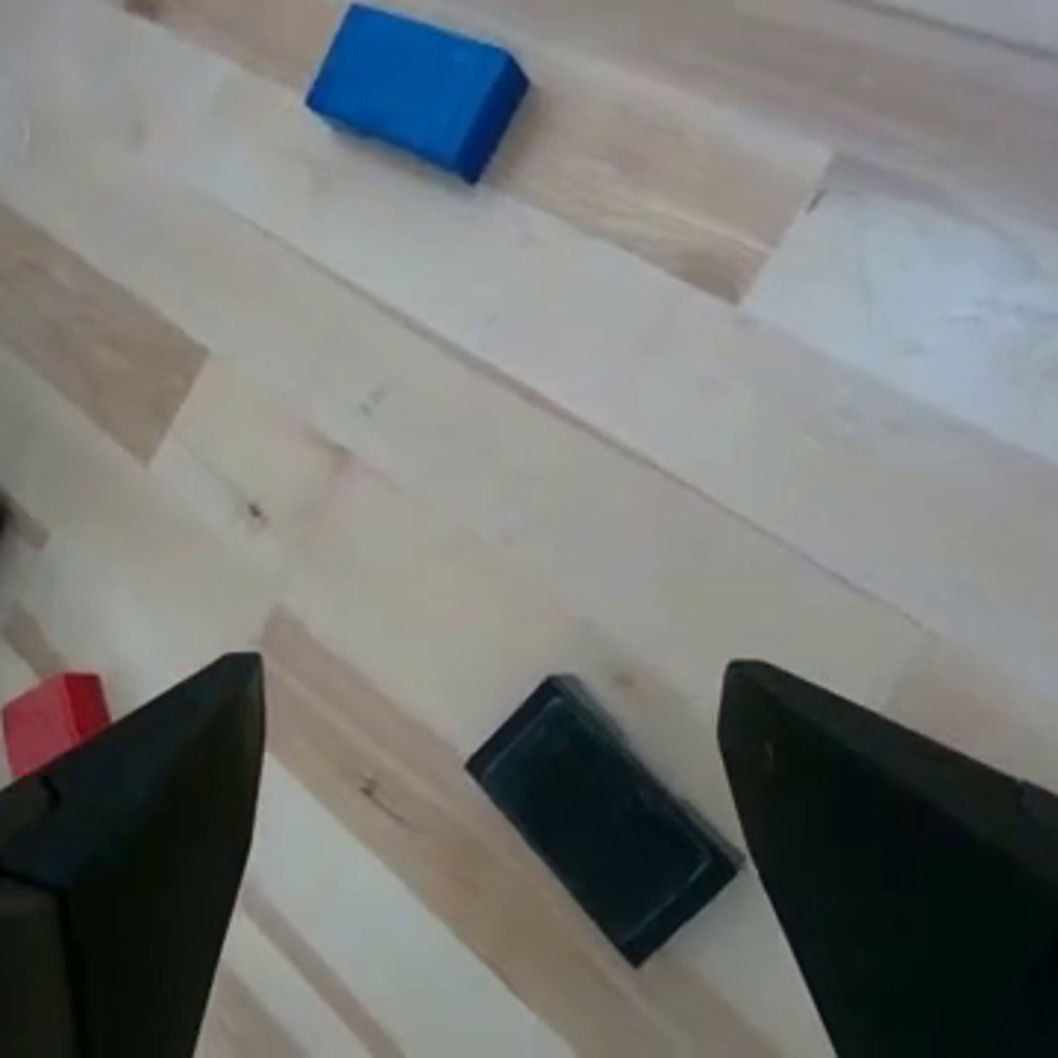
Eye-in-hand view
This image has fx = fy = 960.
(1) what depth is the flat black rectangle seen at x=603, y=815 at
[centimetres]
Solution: 22.6cm
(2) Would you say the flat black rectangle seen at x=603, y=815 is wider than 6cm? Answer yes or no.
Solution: No
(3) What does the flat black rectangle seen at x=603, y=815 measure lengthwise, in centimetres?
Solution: 6.1cm
